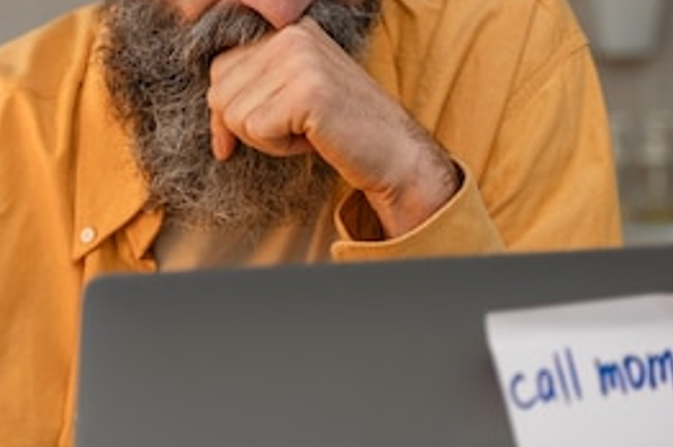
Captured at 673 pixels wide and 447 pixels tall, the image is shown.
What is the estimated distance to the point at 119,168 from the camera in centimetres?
200

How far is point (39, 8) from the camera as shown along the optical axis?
4.21 m

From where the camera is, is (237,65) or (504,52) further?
(504,52)

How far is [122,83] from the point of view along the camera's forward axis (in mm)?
1996

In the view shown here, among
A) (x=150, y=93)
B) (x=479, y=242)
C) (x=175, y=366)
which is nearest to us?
(x=175, y=366)

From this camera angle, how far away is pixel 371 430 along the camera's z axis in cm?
120

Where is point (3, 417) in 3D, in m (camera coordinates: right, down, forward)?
(-0.27, 0.16, 1.95)

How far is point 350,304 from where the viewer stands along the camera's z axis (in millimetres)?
1176

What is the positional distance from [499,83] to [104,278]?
0.99 m

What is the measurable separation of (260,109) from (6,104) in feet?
1.35

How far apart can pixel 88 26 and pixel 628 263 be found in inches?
37.7

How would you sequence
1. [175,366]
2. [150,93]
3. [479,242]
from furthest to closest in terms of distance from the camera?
[150,93] > [479,242] > [175,366]

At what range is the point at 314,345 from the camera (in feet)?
3.86

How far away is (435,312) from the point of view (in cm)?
119

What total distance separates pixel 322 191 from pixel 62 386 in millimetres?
269

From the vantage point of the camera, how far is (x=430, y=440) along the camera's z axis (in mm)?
1211

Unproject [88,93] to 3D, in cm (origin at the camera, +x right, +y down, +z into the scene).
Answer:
(-21, -11, 205)

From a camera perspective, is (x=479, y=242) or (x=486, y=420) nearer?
(x=486, y=420)

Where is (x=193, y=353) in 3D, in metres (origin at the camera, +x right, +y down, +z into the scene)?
(-0.07, 0.06, 1.16)

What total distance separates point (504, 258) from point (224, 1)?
0.73 m

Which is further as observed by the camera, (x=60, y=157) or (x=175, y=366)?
(x=60, y=157)

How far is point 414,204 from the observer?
168 cm

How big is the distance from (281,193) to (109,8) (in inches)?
9.3
